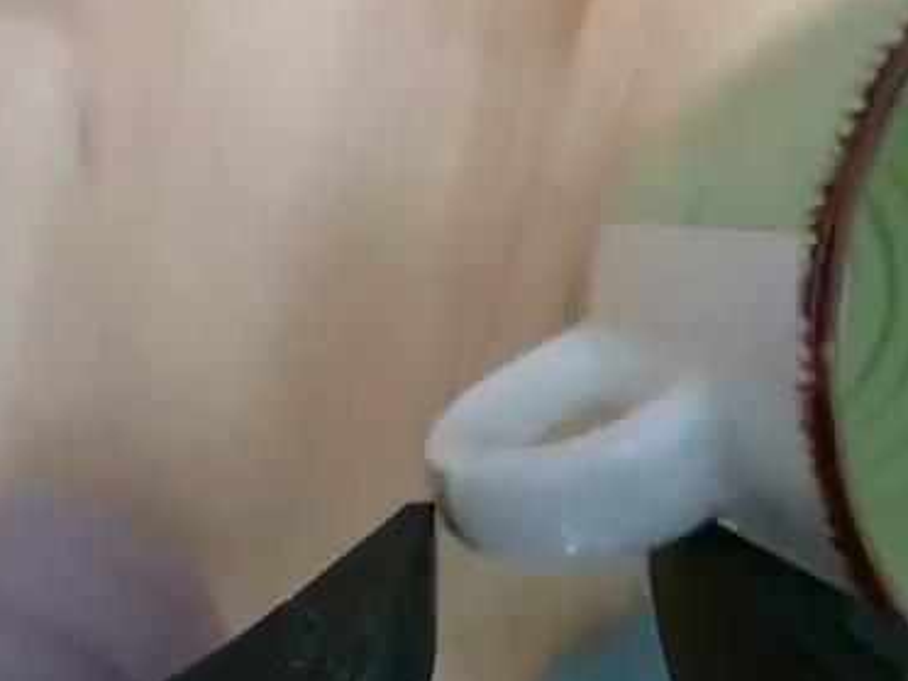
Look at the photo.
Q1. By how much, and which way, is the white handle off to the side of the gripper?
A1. About 0.002 m right, I think.

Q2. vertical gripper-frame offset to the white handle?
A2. Go 0.016 m up.

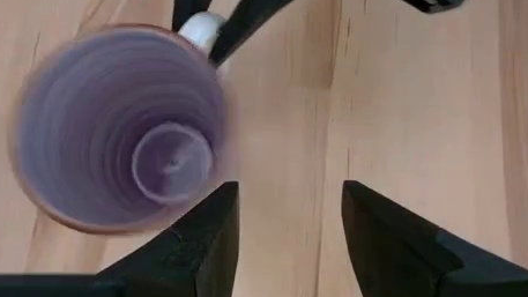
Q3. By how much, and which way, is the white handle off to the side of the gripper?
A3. About 0.039 m left, I think.

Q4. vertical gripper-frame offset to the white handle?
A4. Go 0.038 m up.

